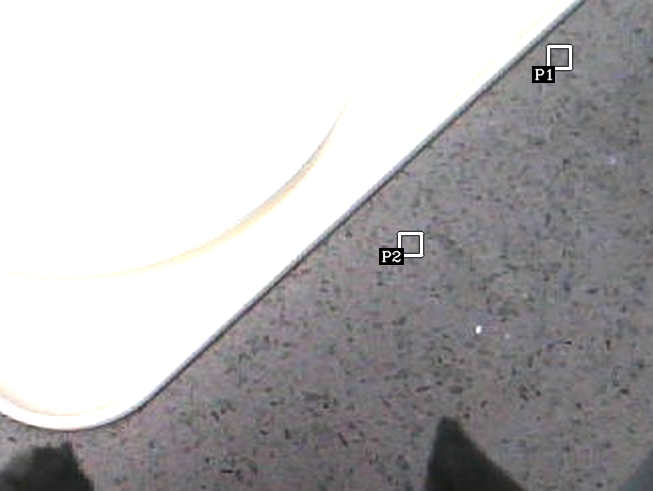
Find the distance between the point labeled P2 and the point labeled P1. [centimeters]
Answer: 8.8 cm
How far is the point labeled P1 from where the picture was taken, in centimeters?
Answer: 34.3 cm
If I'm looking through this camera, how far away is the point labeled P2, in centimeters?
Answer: 30.9 cm
